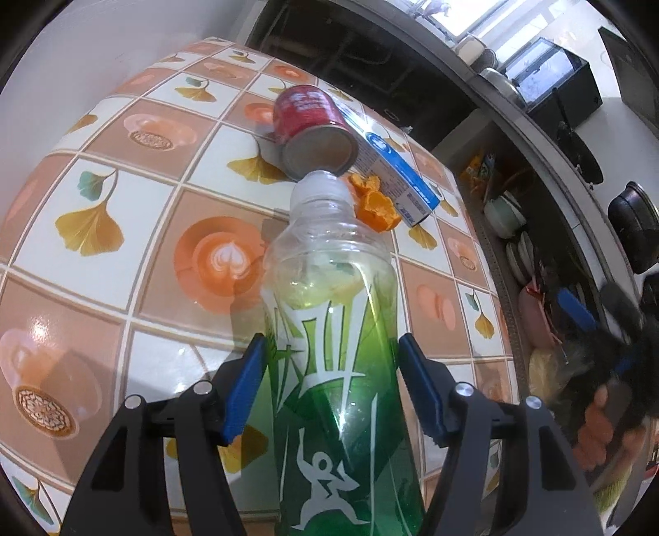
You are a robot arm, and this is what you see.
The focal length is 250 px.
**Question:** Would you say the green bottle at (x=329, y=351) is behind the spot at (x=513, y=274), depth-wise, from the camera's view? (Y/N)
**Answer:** N.

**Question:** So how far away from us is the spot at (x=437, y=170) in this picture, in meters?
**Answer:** 0.434 m.

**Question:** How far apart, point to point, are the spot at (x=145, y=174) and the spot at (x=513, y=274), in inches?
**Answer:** 40.4 in.

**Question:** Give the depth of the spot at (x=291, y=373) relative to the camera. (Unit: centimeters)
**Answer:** 9.3 cm.

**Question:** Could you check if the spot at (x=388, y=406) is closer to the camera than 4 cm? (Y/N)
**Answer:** N.

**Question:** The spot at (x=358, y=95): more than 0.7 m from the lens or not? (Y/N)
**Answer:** Y.

